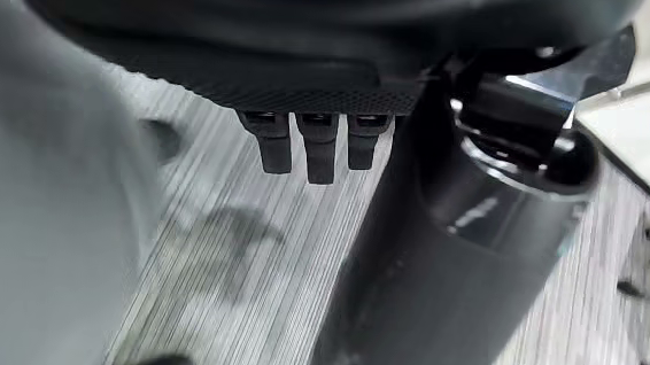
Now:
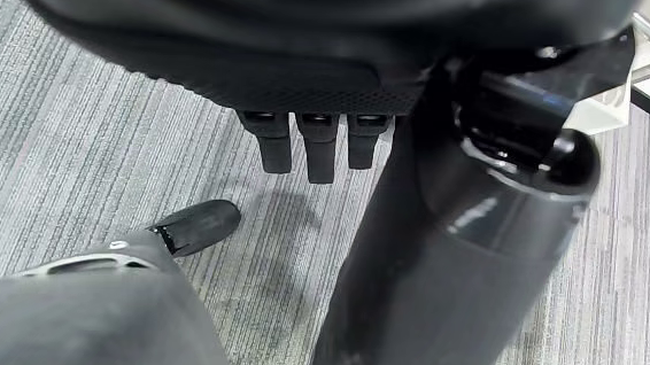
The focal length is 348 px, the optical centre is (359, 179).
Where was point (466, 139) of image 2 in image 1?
on the gripper
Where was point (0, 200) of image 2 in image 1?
out of view
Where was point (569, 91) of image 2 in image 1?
on the gripper
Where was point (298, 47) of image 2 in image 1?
on the gripper
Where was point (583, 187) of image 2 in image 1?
on the gripper
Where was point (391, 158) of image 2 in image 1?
on the gripper
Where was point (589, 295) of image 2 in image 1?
hidden
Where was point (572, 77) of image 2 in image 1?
on the gripper
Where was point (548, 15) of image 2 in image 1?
on the gripper
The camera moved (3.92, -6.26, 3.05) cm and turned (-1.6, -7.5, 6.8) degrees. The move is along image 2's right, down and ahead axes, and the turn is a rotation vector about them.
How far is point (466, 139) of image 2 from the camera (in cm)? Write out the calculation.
Match in image 1: it moves with the camera, so can't triangulate
Depth ≈ 6.2 cm
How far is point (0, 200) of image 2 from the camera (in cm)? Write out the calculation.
Match in image 1: out of view, so can't triangulate
Depth ≈ 49.0 cm
